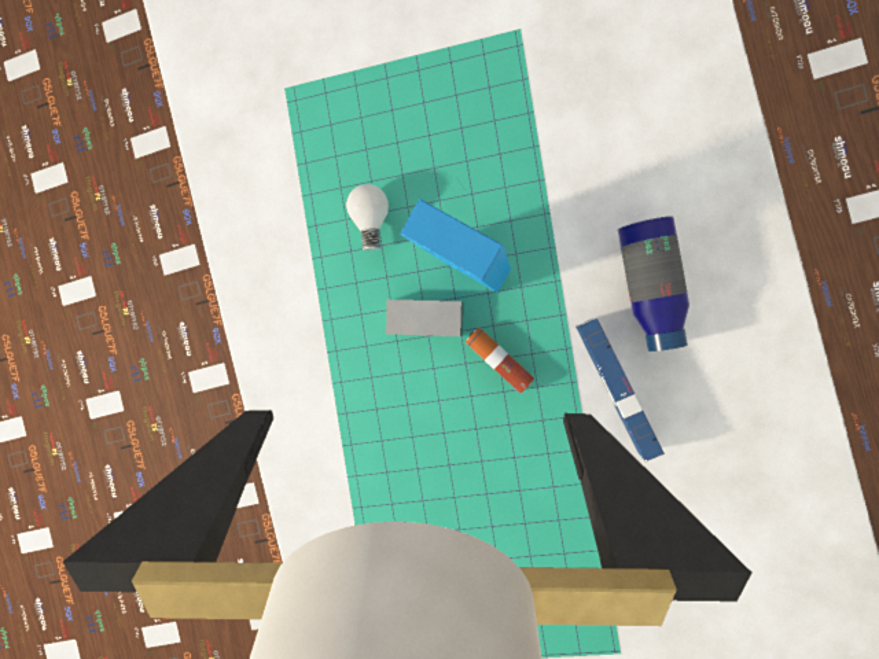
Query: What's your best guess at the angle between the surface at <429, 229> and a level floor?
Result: 0°
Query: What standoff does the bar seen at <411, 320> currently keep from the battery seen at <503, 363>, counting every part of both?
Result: 0.6 centimeters
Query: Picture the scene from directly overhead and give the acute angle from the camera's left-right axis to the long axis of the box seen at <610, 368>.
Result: 64°
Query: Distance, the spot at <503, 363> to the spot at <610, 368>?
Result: 8.6 centimeters
